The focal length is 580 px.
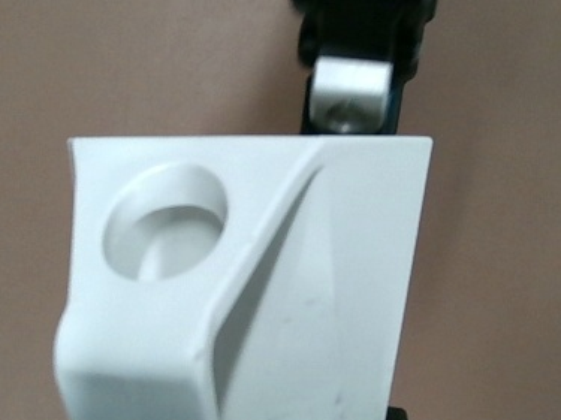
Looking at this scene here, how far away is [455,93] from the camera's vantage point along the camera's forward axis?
18.85 inches

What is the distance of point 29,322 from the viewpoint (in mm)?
446

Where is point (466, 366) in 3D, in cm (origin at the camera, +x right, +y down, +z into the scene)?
(15.3, 13.0, 47.3)

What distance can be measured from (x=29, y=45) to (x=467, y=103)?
0.350 m

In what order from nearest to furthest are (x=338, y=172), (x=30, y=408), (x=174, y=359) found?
(x=174, y=359)
(x=338, y=172)
(x=30, y=408)

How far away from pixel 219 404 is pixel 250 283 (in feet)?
0.088

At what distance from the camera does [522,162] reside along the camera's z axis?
1.582ft

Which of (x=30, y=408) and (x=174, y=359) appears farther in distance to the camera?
(x=30, y=408)

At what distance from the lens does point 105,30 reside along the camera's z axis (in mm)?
454

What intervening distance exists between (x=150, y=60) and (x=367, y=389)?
38.3 cm

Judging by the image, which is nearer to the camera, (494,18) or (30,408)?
(30,408)

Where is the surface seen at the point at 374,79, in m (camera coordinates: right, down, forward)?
(0.029, -0.040, 0.182)

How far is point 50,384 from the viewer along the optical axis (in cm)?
44.7

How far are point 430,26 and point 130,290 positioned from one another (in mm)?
445

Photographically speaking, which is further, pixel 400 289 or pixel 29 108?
pixel 29 108

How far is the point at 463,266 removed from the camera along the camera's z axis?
475 millimetres

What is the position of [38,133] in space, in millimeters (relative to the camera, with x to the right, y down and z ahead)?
(-187, -59, 448)

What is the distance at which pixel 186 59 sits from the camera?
45.9 cm

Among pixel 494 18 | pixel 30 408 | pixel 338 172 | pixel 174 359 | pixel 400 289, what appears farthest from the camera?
pixel 494 18

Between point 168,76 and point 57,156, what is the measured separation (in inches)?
4.15

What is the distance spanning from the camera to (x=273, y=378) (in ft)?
0.371

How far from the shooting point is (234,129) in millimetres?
462

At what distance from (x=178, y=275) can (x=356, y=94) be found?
0.364 ft
